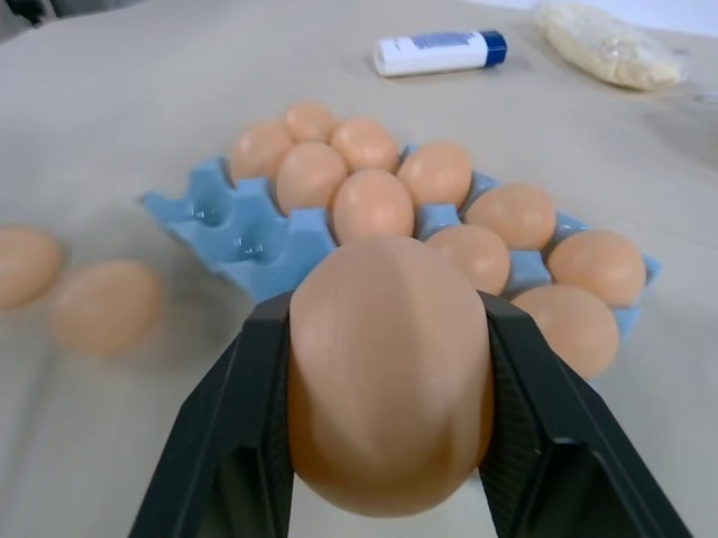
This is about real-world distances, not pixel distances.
(1) Give an estimate of the distance between point (627, 443) and point (597, 404).
Solution: 0.6 centimeters.
(2) Depth reading at point (491, 460)?
[A] 7.2 centimeters
[B] 2.2 centimeters
[C] 4.0 centimeters
Solution: A
(3) Which of these is closer to the viewer: point (245, 396) or point (323, 234)?
[A] point (323, 234)
[B] point (245, 396)
Solution: B
(4) Say the depth of point (294, 372).
[A] 23.6 centimeters
[B] 7.2 centimeters
[C] 13.1 centimeters
Solution: B
(5) How far is point (597, 404) from me, looking through this camera?
[A] 1.4 centimeters
[B] 2.9 centimeters
[C] 6.1 centimeters
[D] 12.8 centimeters
Solution: C
